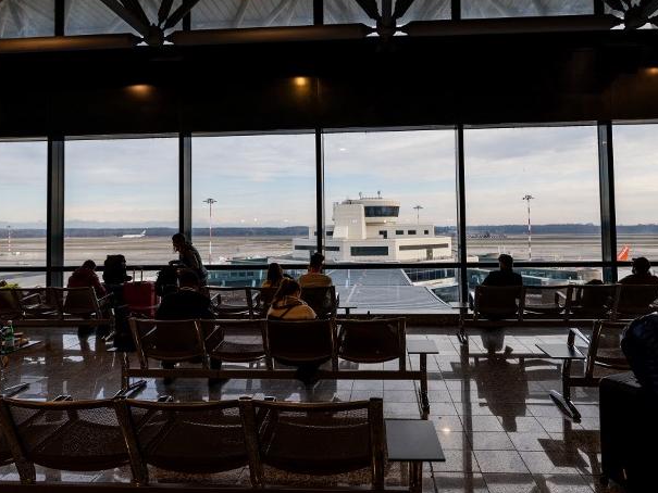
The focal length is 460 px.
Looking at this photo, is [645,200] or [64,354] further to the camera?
[645,200]

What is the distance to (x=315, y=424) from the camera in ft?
6.84

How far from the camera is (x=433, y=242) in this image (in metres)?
26.3

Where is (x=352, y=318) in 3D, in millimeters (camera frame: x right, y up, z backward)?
(233, -685, -4289)

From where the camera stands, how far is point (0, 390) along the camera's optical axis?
180 inches

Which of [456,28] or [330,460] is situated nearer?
[330,460]

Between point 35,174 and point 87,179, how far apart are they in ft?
3.03

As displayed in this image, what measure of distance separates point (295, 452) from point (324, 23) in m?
8.12

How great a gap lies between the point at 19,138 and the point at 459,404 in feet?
31.5

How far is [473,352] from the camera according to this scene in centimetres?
590

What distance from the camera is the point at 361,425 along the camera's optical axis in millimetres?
1978

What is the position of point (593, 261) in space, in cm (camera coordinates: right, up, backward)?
(469, -27, -798)

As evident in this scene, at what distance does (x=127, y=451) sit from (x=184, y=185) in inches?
289

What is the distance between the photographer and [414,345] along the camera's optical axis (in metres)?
4.14

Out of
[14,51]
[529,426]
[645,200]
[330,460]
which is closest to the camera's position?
[330,460]

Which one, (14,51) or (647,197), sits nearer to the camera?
(14,51)

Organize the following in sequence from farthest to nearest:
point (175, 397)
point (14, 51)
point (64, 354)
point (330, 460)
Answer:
1. point (14, 51)
2. point (64, 354)
3. point (175, 397)
4. point (330, 460)

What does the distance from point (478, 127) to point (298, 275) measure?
4306 mm

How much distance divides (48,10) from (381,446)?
1013 cm

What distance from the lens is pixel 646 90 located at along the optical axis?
825 centimetres

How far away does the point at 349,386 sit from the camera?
4.71 metres

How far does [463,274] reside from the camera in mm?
8145

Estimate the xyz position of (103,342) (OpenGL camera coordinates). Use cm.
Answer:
(-325, -142, -680)
